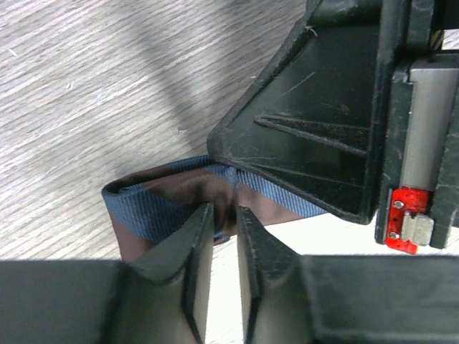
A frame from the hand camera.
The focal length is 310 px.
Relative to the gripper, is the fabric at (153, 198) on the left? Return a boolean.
True
